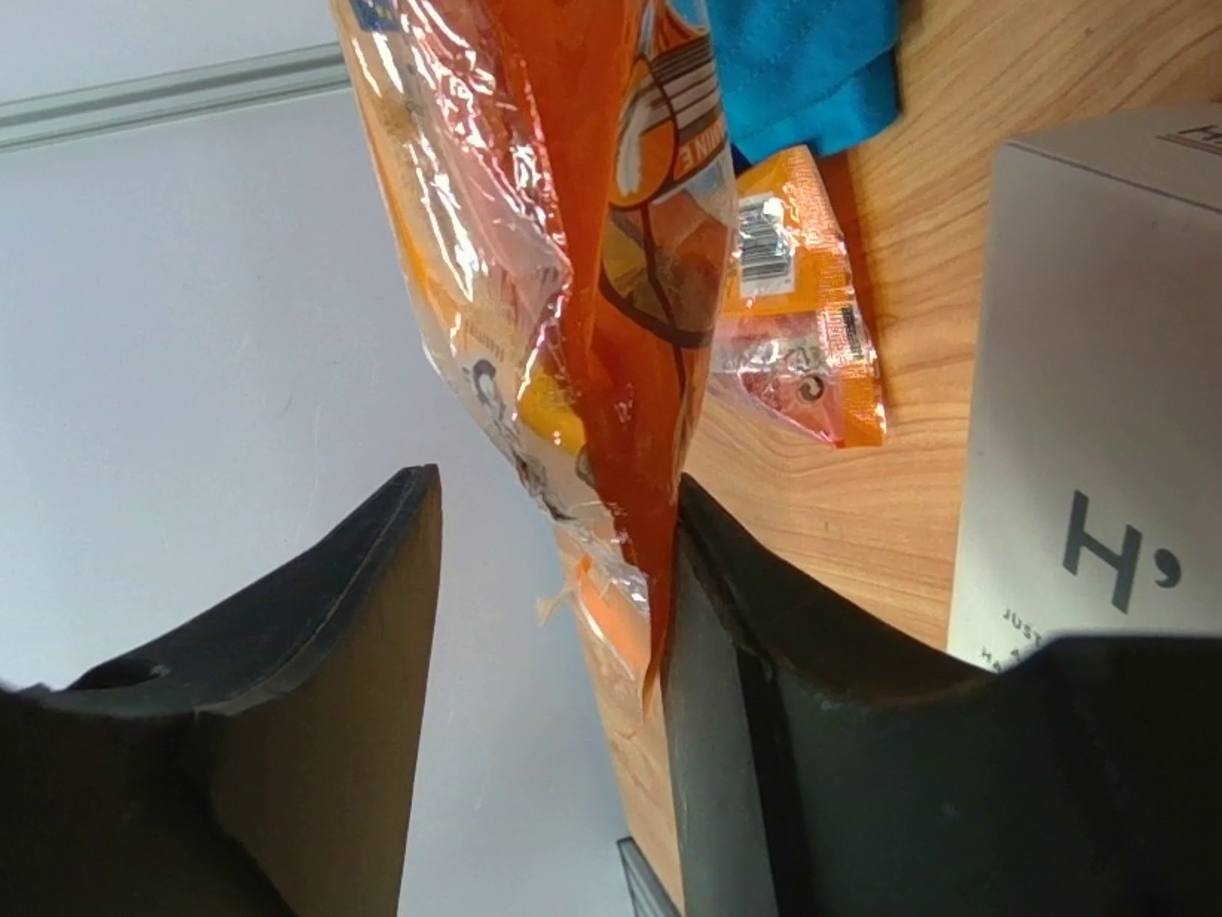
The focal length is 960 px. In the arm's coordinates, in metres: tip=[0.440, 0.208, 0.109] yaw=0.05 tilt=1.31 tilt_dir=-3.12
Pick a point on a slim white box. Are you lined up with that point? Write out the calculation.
Slim white box: pixel (1212, 384)
Going straight down, the gripper lands at: (886, 408)
Gap right in the image ≈ 0.039 m
Gap up in the image ≈ 0.049 m
Image right, in the arm's axes = (cos(yaw), sin(yaw)) = (cos(0.05), sin(0.05)) = (0.999, 0.050)
Image up, in the arm's axes = (-sin(yaw), cos(yaw)) = (-0.050, 0.999)
Move = gap right × image right + gap up × image up = 0.039 × (0.999, 0.050) + 0.049 × (-0.050, 0.999) = (0.037, 0.051) m
Target = tip + move = (0.440, 0.208) + (0.037, 0.051) = (0.477, 0.259) m
Distance to move = √(0.037² + 0.051²) = 0.063 m
Lined up (within 0.02 m)? 0.063 ≥ 0.02, so no
